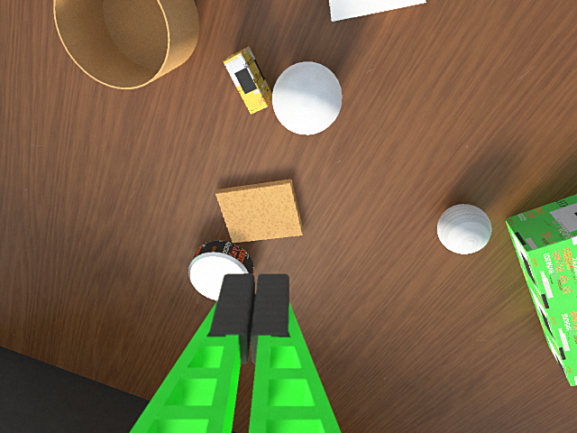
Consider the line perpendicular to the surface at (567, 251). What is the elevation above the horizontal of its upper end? 90°
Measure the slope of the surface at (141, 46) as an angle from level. 0°
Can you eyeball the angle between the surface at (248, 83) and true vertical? 90°
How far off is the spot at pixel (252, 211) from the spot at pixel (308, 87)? 18.6 cm
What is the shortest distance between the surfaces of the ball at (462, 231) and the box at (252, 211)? 16.1 cm
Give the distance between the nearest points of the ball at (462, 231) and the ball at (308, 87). 16.9 cm
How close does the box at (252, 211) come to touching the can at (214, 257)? 0.5 cm
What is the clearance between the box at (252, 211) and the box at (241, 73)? 9.4 cm
